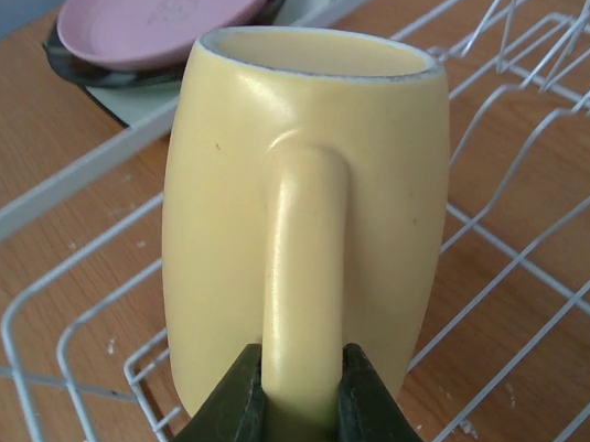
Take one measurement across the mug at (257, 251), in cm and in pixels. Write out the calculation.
Physical span ≈ 6.8 cm
Endpoints: (162, 244), (434, 265)
Apparent span = √((434 - 162)² + (265 - 244)²) = 273 px
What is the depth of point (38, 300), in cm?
28.2
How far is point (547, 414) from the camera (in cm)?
18.9
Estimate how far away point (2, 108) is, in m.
0.424
